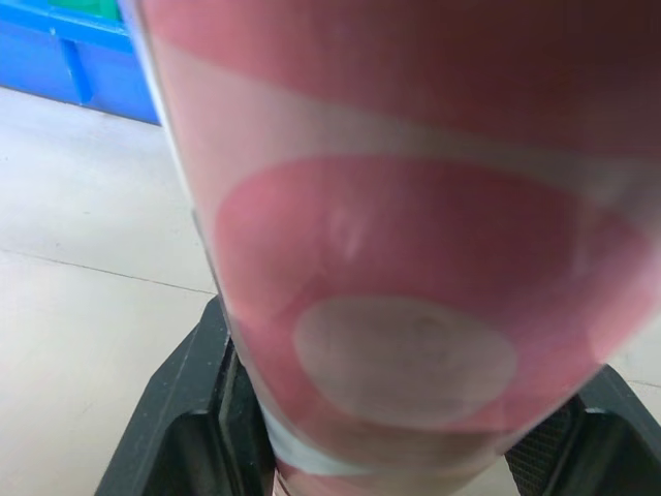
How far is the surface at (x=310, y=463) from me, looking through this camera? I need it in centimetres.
approximately 6.5 cm
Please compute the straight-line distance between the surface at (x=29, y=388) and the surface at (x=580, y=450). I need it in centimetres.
approximately 13.5 cm
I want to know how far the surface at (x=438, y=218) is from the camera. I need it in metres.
approximately 0.045 m
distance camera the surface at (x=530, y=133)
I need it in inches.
approximately 1.6 in
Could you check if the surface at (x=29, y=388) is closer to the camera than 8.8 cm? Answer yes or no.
no
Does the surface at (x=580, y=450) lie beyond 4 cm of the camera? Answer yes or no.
yes
